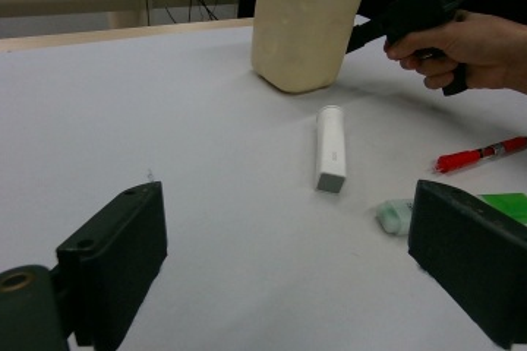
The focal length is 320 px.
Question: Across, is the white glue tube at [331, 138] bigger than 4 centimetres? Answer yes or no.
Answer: No.

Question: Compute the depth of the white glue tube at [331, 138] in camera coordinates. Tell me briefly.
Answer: The distance between the lens and the white glue tube at [331, 138] is 25.4 centimetres.

